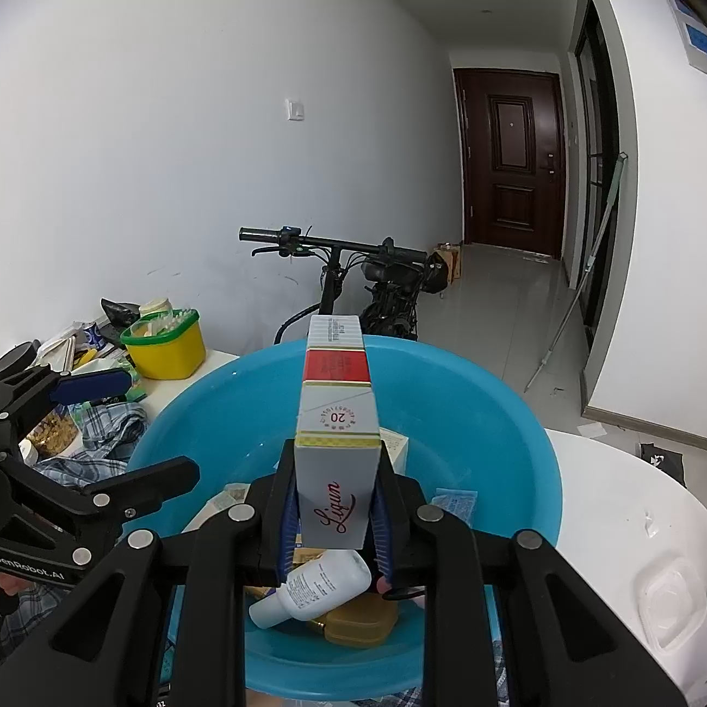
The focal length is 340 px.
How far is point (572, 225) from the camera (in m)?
2.39
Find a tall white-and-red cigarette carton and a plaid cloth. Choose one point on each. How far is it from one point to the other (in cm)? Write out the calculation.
Tall white-and-red cigarette carton: pixel (336, 430), depth ≈ 8.6 cm
Plaid cloth: pixel (112, 430), depth ≈ 37.4 cm
Difference in the image plane ≈ 30.2 cm
Depth difference = 37.4 − 8.6 = 28.8 cm
Total distance = √(difference in the image plane² + depth difference²) = √(30.2² + 28.8²) = 41.7 cm
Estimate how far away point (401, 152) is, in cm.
183.6
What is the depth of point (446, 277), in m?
2.62
